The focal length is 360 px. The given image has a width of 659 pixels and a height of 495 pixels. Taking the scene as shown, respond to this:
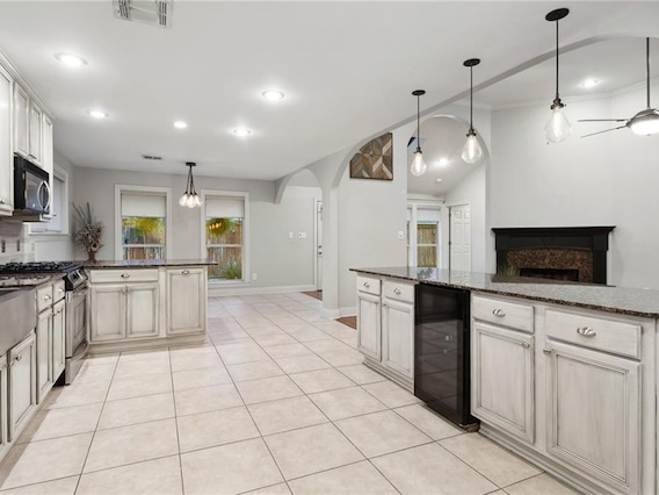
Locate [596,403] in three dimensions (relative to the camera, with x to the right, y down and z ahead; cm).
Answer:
(115, 68, 160)

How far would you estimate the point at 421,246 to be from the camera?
354 inches

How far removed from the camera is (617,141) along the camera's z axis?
485 centimetres

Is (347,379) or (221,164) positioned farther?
(221,164)

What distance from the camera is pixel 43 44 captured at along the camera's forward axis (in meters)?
2.17

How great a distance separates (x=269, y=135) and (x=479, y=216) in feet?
18.1

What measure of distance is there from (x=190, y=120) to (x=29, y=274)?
6.70ft

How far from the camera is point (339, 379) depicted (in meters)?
3.08

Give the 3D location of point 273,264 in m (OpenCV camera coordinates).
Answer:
(-1.21, 0.36, 7.61)

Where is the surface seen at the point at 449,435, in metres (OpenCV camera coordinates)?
(0.73, 1.15, 2.24)

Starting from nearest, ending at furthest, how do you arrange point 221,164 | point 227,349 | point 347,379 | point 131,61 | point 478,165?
point 131,61, point 347,379, point 227,349, point 221,164, point 478,165

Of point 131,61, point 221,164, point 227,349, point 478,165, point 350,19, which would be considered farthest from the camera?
point 478,165

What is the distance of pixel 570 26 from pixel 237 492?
3067mm

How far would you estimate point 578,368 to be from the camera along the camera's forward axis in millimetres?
1683

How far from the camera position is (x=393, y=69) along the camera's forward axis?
2619 millimetres

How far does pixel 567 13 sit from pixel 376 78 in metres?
1.21

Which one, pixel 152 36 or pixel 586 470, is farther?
pixel 152 36

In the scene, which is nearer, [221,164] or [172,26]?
[172,26]

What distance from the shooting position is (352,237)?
5520 millimetres

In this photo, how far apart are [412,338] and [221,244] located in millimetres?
5481

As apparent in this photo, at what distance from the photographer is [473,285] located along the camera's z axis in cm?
227

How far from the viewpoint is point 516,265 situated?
5.59 m

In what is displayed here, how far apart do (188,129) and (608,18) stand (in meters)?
3.70
